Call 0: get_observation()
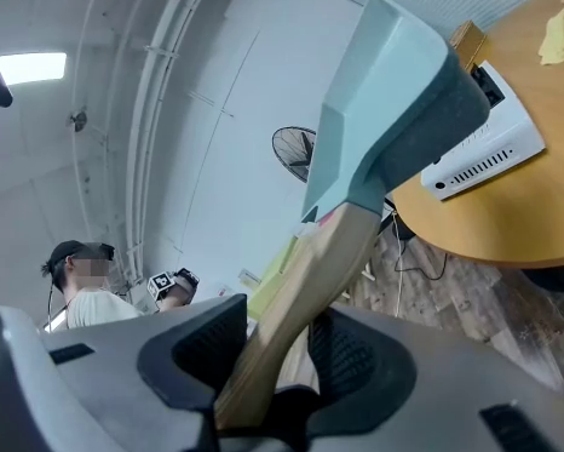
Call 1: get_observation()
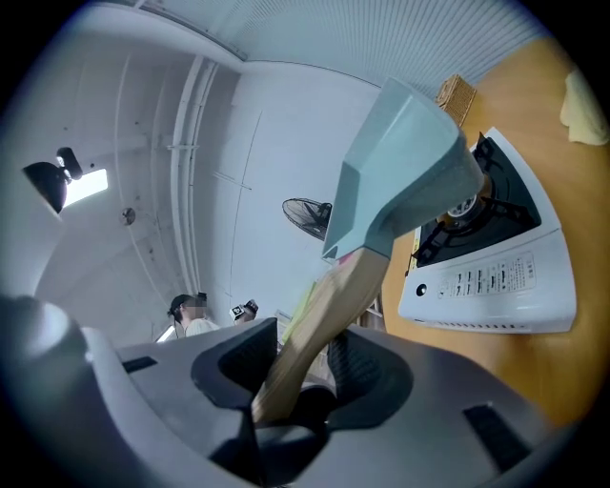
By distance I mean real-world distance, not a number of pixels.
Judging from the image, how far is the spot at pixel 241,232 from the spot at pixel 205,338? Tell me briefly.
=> Best guess: 2.039 m.
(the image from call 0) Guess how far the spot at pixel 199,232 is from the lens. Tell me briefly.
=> The camera is 2.539 m from the spot at pixel 199,232.
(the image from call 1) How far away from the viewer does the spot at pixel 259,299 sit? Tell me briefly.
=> 2.580 m, roughly.
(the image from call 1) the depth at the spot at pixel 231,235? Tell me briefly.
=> The spot at pixel 231,235 sits about 1.986 m away.
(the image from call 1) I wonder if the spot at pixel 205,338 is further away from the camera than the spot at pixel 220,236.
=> No.
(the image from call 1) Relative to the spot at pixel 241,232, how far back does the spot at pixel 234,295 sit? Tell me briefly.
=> Estimated 0.912 m.
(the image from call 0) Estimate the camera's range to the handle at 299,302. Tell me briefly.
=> Estimated at 0.083 m.
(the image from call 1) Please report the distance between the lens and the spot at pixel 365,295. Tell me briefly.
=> 0.074 m or so.
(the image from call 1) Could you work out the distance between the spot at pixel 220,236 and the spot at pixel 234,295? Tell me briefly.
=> Close to 1.462 m.
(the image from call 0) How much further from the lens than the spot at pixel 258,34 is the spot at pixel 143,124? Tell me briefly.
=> It's 0.306 m deeper.
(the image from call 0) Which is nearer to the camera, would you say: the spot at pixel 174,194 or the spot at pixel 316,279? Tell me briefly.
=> The spot at pixel 316,279 is closer.
